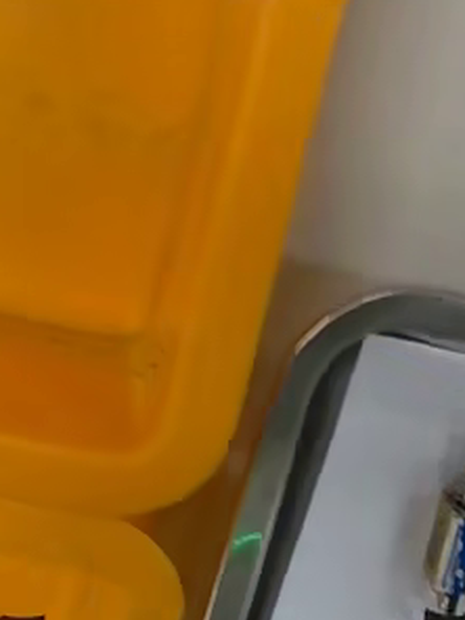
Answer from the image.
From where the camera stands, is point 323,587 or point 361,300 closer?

Point 361,300.

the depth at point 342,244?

~250 millimeters.

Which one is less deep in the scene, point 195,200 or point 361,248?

Point 195,200.

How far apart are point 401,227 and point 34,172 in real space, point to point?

~110 millimeters.

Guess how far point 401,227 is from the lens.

~251 millimeters.

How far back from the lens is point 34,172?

~233 millimeters.

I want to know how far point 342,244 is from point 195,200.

~62 millimeters.

